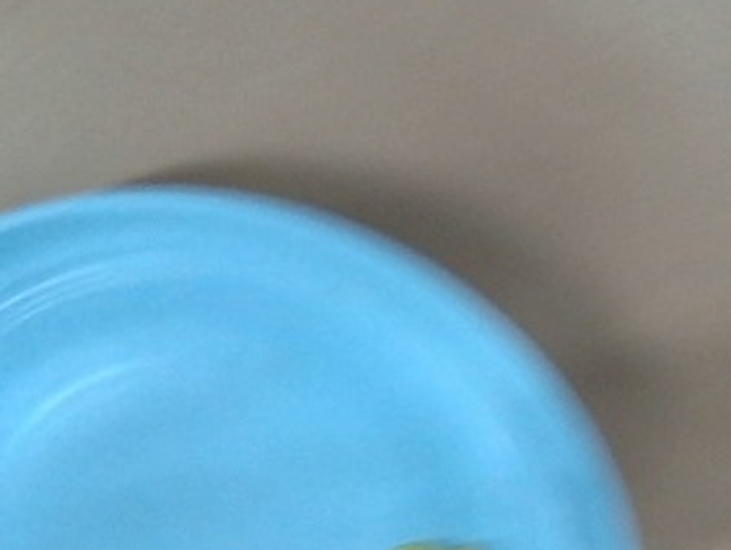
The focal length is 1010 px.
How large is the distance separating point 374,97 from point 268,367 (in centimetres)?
6.1

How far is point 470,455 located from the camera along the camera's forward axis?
219 millimetres

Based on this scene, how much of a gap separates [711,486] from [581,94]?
9.3 centimetres

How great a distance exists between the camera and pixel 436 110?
0.694 feet

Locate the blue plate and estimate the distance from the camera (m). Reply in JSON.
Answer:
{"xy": [63, 512], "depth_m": 0.233}

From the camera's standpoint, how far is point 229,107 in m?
0.21

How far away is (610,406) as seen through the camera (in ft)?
0.73

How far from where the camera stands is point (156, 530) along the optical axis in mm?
232

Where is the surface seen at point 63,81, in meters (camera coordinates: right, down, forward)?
(-0.063, -0.040, 0.217)

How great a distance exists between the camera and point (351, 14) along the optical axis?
8.23 inches

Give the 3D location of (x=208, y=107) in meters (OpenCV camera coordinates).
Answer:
(-0.033, -0.034, 0.215)

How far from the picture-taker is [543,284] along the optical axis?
8.56 inches

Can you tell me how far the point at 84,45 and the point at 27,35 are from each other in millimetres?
12

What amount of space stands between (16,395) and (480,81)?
123 millimetres

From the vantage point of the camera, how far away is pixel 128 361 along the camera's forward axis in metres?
0.22
